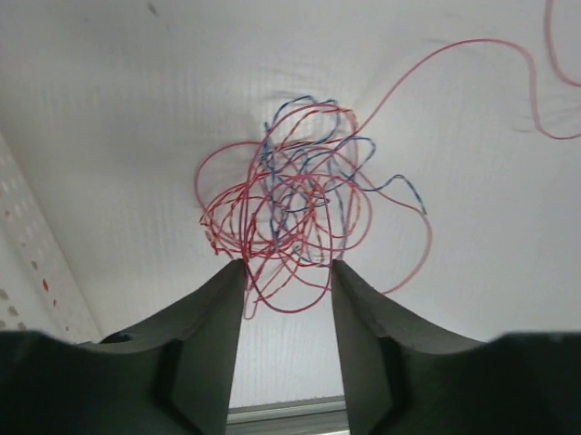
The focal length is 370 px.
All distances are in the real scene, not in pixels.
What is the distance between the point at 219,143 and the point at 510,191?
0.718 ft

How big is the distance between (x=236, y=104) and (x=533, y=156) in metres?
0.22

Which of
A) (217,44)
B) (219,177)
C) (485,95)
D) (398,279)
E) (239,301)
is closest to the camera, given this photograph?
(239,301)

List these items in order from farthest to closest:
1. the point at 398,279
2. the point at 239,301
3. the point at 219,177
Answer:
the point at 398,279 > the point at 219,177 > the point at 239,301

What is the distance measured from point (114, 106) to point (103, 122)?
0.01 meters

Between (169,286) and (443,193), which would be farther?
(443,193)

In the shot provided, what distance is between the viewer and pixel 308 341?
0.907ft

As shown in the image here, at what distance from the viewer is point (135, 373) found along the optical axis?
0.04m

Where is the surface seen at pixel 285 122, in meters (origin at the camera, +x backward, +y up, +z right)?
(-0.220, 0.057, -0.004)

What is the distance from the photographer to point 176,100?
0.20 m

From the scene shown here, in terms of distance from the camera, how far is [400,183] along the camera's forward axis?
0.25 m

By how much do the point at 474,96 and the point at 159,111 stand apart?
202 mm

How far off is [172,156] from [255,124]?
0.05m

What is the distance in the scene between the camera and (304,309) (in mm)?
266

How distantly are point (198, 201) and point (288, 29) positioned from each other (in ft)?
0.37

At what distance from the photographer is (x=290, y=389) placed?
11.35 inches

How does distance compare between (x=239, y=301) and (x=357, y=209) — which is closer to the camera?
(x=239, y=301)

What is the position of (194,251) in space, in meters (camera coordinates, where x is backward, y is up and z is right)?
(-0.232, -0.022, -0.064)

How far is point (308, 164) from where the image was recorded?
9.14 inches

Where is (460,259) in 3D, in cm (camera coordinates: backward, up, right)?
(-28.4, -3.4, 13.2)

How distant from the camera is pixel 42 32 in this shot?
180 mm

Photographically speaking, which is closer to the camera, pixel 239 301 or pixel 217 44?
pixel 239 301

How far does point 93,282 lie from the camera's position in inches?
8.74
